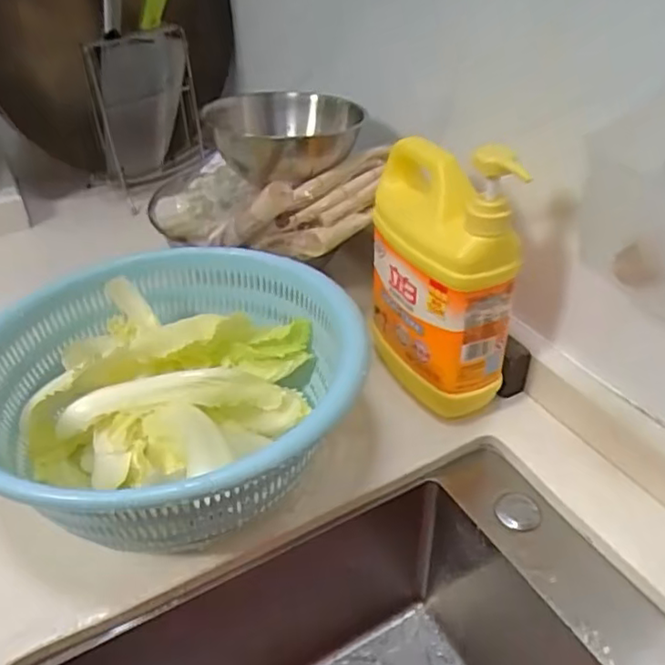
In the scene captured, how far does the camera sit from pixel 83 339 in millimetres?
579

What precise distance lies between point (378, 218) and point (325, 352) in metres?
0.133

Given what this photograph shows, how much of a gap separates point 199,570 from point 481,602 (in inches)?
12.34

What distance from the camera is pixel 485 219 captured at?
1.531 feet

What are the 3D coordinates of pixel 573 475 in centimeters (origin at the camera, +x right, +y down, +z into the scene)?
(20.5, 12.2, 54.4)

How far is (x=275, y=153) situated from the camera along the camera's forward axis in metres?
0.606

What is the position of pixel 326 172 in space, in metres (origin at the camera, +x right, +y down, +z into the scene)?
(-0.006, -0.159, 0.635)

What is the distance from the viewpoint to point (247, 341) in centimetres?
56.2

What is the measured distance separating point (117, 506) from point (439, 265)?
11.22 inches

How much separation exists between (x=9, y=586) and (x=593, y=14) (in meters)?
0.678

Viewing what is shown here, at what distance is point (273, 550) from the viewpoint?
505mm

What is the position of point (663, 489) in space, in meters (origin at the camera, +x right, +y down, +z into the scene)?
(0.266, 0.126, 0.512)

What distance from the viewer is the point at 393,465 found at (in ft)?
1.805

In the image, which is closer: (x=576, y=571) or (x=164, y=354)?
(x=576, y=571)

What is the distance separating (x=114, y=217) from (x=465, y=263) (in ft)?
2.162

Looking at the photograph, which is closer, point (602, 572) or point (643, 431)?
point (602, 572)

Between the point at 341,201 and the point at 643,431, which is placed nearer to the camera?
the point at 643,431

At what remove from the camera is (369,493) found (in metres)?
0.531

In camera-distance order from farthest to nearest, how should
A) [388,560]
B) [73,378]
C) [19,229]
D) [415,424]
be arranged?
[19,229] > [388,560] > [415,424] > [73,378]

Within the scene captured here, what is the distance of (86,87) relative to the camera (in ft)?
3.040

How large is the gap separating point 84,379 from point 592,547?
0.424 metres

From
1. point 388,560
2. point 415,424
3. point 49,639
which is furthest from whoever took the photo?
point 388,560

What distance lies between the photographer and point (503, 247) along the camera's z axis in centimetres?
47.5
